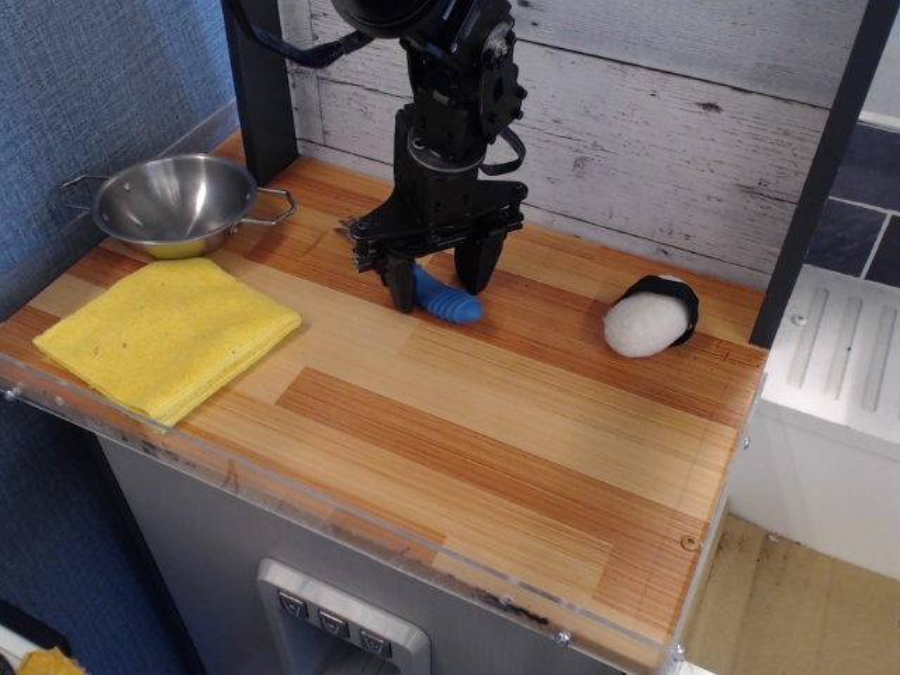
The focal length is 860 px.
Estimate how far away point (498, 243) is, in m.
0.483
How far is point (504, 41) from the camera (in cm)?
37.5
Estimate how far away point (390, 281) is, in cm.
46.7
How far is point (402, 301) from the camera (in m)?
0.486
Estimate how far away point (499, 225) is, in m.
0.478
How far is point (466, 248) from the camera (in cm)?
50.1
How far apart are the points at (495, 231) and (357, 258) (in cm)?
7.9
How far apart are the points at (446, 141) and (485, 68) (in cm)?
5.0
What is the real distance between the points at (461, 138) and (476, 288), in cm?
12.3
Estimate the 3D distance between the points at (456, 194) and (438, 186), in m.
0.014
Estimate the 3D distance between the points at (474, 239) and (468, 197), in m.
0.043
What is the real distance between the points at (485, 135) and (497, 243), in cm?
8.7
